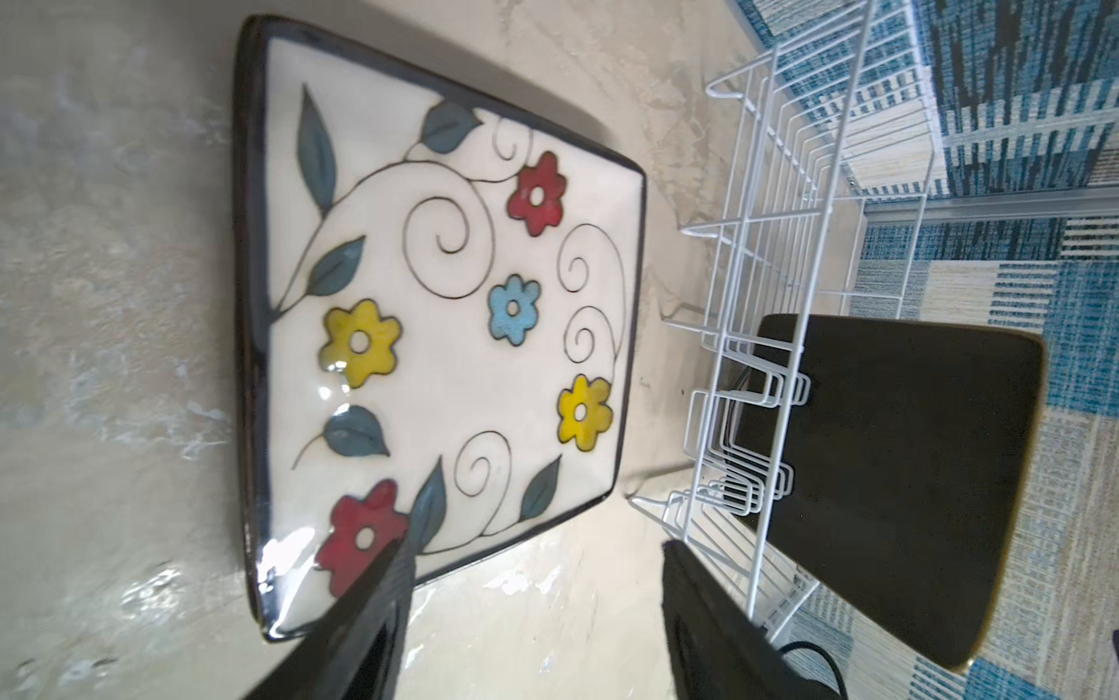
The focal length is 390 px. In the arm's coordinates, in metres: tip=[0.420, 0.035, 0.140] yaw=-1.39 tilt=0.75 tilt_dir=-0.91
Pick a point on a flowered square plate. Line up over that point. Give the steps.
Flowered square plate: at (440, 227)
Spot straight below the gripper: (380, 432)
Error right in the picture ~ 0.031 m
Error up in the picture ~ 0.086 m
Picture right, in the arm's axes = (cos(yaw), sin(yaw)) = (cos(-1.39), sin(-1.39)) = (0.180, -0.984)
Picture up, in the arm's axes = (-sin(yaw), cos(yaw)) = (0.984, 0.180)
Move = error right * picture right + error up * picture up = 0.031 * (0.180, -0.984) + 0.086 * (0.984, 0.180) = (0.090, -0.015) m
Target = tip + move = (0.420, 0.035) + (0.090, -0.015) = (0.510, 0.020) m
Length of the move = sqrt(0.090**2 + (-0.015)**2) = 0.091 m
Lined up already (within 0.02 m)? 0.091 >= 0.02, so no
